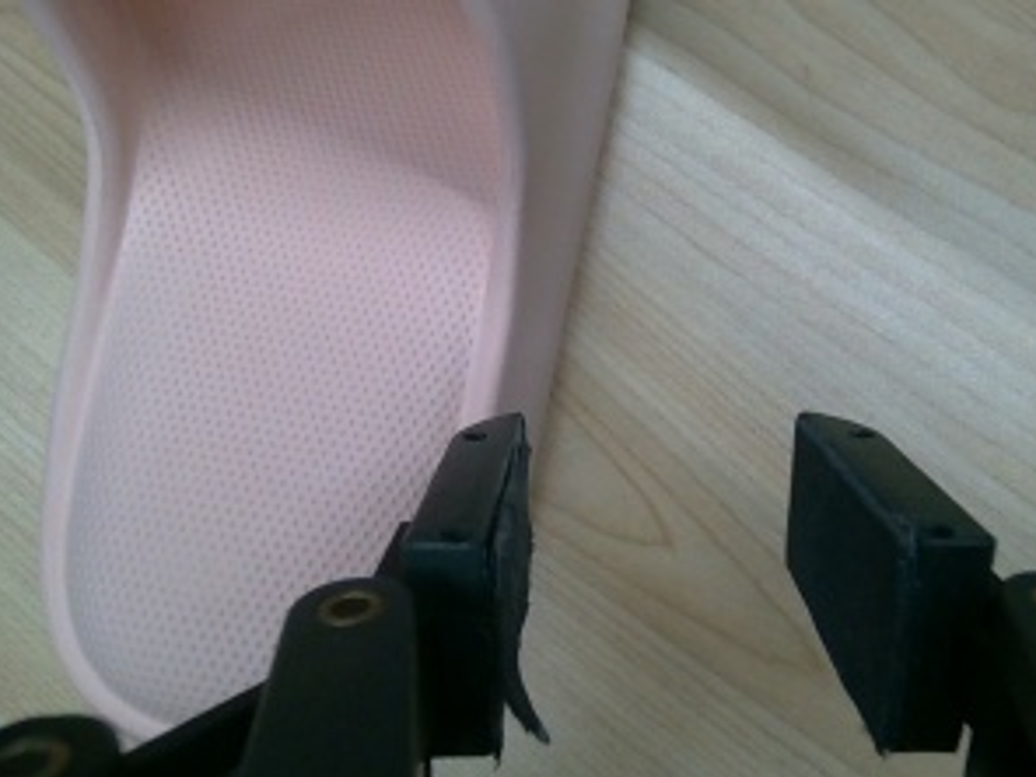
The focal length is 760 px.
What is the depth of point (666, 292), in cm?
16.5
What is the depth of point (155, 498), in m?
0.133
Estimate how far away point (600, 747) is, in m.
0.154
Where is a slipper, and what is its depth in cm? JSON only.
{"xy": [344, 148], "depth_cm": 14.4}
